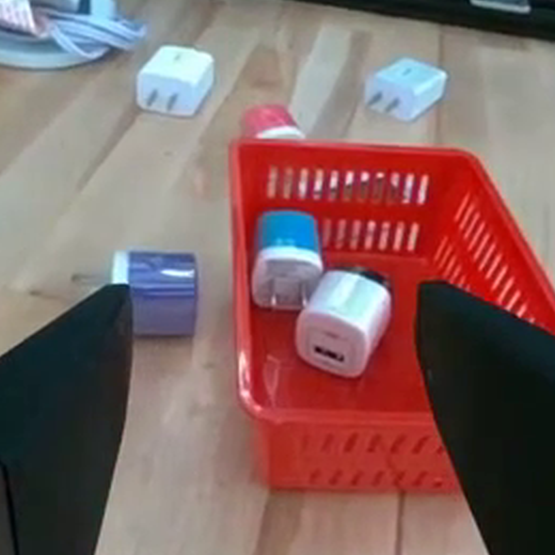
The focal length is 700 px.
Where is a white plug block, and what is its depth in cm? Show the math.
Pixel: (178, 71)
Edge pixels: (139, 74), (209, 86)
Size in the image = √((209 − 139)² + (86 − 74)²) = 71 px
True size ≈ 4.5 cm
Depth = focal length × true size / size in the image = 700 × 4.5 / 71 = 44.4 cm
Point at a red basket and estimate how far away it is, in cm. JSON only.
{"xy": [406, 205], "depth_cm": 32.8}
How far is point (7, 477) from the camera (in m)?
0.060
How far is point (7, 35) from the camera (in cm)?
48.4
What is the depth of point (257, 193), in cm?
32.1
